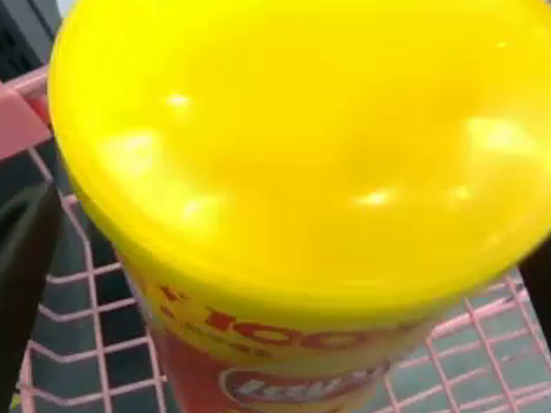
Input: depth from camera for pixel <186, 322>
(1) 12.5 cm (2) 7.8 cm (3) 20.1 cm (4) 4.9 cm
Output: 2
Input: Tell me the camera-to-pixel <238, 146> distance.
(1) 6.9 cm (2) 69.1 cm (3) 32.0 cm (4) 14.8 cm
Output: 1
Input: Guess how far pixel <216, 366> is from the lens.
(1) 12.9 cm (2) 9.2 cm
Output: 2
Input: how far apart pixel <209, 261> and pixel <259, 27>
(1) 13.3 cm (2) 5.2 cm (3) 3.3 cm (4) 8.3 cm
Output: 3
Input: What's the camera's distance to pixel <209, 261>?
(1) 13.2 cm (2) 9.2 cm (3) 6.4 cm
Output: 3
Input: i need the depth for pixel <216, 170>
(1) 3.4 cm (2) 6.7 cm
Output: 2
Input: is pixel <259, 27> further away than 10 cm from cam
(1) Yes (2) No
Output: 2
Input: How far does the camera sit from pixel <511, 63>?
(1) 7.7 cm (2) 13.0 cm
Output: 1
